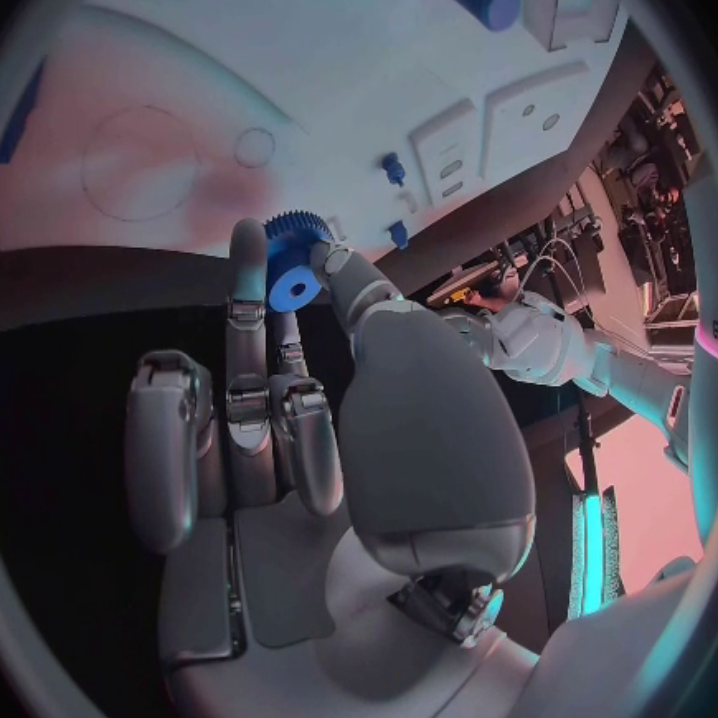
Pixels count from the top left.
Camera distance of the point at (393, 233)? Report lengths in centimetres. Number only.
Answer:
24.8
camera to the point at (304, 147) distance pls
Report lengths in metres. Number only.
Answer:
0.108
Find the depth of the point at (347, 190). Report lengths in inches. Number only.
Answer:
6.4
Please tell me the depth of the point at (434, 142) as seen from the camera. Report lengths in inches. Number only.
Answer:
5.2
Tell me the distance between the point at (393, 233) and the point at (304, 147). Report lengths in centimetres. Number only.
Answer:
16.0
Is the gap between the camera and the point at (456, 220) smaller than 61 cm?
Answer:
Yes
